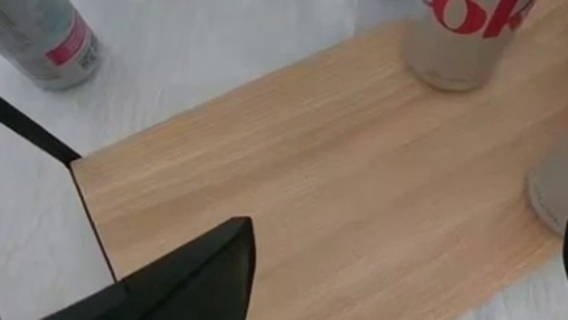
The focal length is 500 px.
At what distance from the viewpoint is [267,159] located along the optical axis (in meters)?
0.322

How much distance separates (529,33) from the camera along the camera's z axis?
340 mm

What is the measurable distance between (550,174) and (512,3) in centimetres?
9.9

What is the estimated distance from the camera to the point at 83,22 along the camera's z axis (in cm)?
37.6

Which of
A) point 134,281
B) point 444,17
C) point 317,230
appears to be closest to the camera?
point 134,281

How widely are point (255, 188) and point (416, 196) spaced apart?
100 millimetres

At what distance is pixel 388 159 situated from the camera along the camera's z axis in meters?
0.315

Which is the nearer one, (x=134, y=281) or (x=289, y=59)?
(x=134, y=281)

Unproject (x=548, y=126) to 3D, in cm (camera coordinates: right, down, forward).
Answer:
(17.7, -2.3, 31.5)

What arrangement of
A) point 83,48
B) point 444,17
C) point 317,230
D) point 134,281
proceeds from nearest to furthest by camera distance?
point 134,281 → point 444,17 → point 317,230 → point 83,48

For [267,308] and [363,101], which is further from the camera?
[363,101]

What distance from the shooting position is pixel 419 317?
28.0 cm

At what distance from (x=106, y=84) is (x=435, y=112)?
24.4cm

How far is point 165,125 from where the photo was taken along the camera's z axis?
0.336 m

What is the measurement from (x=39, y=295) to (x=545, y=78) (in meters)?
0.367

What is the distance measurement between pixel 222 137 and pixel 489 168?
17.1 centimetres

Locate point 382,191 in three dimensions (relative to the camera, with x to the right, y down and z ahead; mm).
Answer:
(62, 20, 308)

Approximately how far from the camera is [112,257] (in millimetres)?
310

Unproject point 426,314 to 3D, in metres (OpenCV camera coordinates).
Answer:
(0.082, 0.089, 0.281)

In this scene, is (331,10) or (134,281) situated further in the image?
(331,10)

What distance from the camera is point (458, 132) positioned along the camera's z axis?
31.8cm

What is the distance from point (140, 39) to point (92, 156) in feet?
0.398

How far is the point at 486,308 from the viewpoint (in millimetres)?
323
